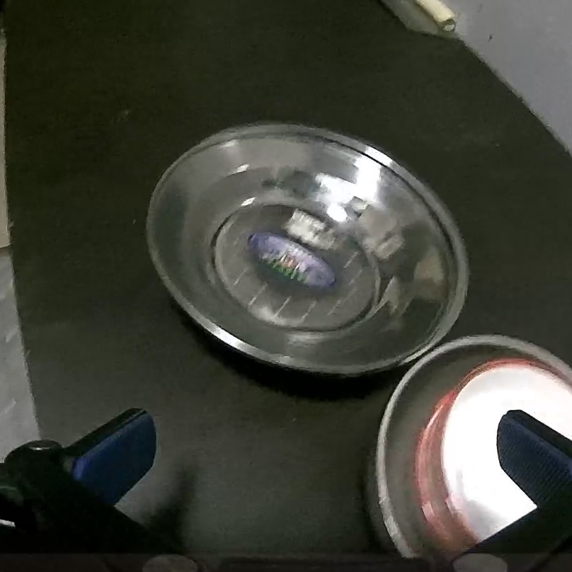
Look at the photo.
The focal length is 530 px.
**Suppose the steel bowl located at (469, 438) gets flicked horizontally so it crosses the whole picture before leaving. Does it go right or left?**
Left.

**Taking x to grow rightward, would the offset dx = x_centre - x_object for the steel bowl located at (469, 438) be negative or positive?**
Negative.

